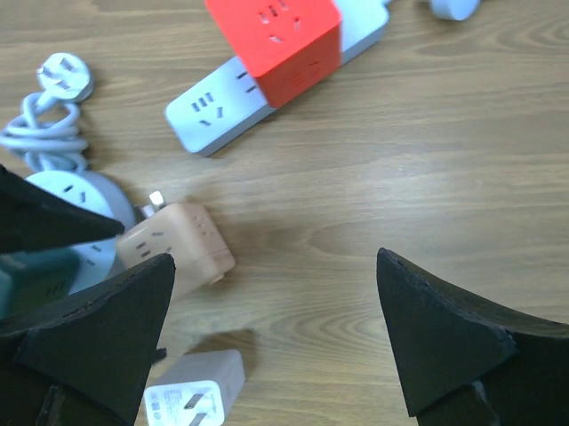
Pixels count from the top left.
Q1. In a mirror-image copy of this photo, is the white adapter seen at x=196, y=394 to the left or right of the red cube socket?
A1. Right.

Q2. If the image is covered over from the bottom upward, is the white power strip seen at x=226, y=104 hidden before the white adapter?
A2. No.

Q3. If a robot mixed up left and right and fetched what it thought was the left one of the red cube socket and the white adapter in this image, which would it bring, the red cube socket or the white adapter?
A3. The red cube socket.

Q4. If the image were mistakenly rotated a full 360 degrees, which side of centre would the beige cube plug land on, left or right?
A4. Left.

